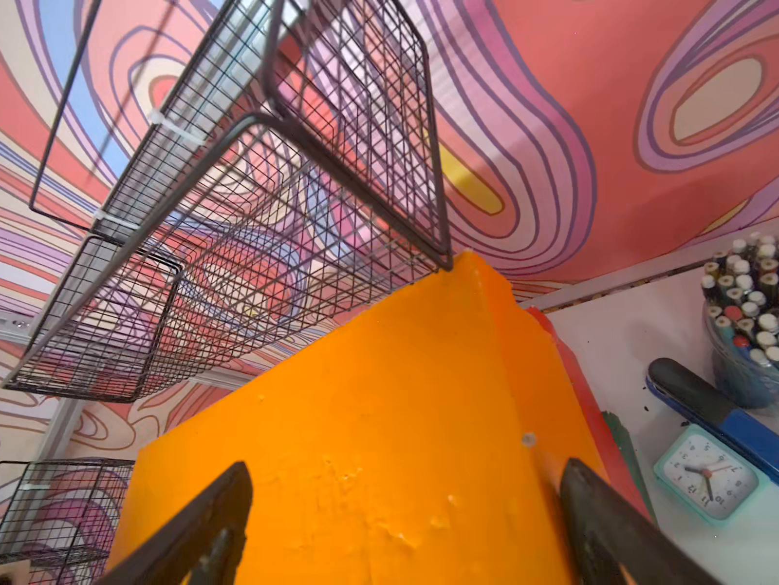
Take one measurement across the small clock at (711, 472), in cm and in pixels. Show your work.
Real span ~ 5.9 cm
Edge pixels: (686, 502), (731, 450)
Span in pixels = sqrt((731 - 686)**2 + (502 - 450)**2) = 69 px
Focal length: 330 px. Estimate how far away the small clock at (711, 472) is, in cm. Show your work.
Depth = focal length * real span / span in pixels = 330 * 5.9 / 69 = 28.2 cm
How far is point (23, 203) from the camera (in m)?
0.37
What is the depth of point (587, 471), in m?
0.09
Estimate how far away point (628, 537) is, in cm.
6.7
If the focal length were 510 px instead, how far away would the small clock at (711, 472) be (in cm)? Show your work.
Depth = focal length * real span / span in pixels = 510 * 5.9 / 69 = 43.6 cm
